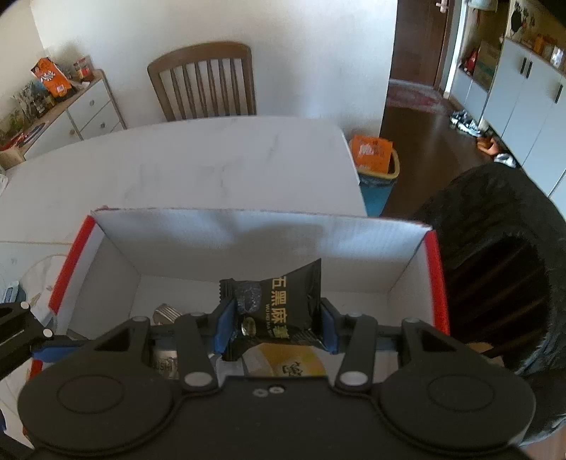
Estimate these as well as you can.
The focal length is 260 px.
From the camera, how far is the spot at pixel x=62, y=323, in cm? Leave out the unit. 14.7
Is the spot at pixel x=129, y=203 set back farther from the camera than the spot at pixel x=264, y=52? No.
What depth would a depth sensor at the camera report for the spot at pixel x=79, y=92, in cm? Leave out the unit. 75.1
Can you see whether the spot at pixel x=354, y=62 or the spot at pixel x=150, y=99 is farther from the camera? spot at pixel x=150, y=99
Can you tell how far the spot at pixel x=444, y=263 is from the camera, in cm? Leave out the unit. 42.5
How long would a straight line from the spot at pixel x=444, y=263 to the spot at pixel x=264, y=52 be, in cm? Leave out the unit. 95.5
